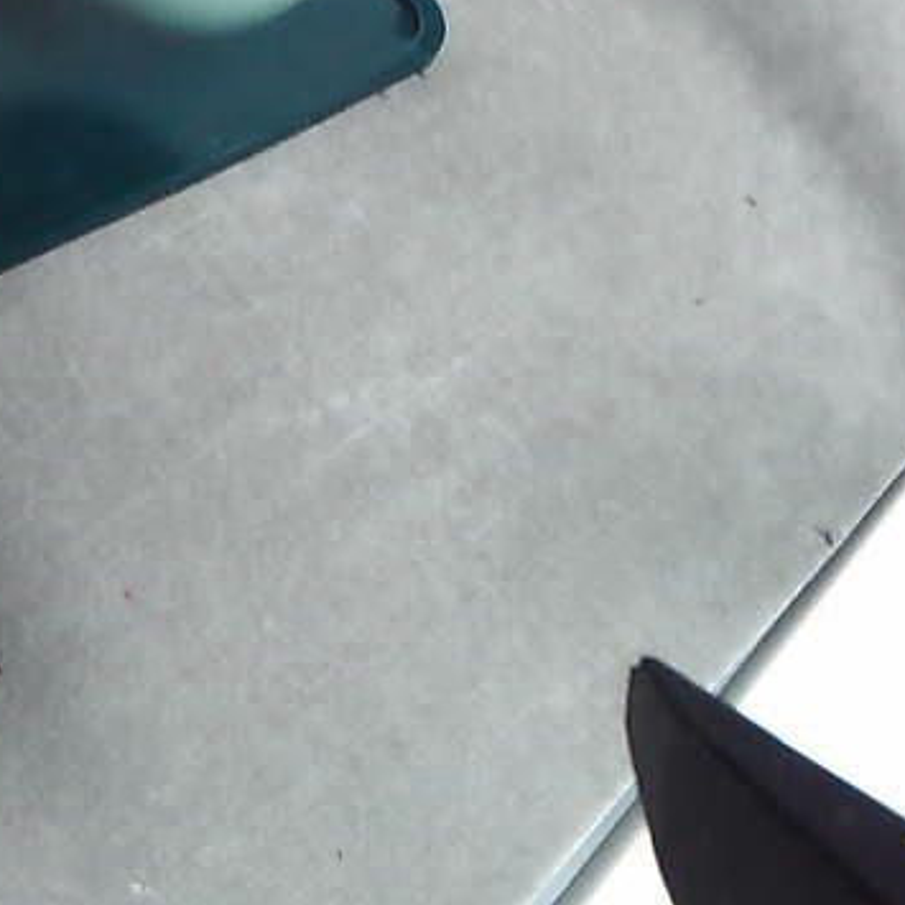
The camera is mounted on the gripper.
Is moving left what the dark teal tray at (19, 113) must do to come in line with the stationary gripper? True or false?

False

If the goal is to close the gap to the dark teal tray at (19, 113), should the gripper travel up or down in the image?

Up

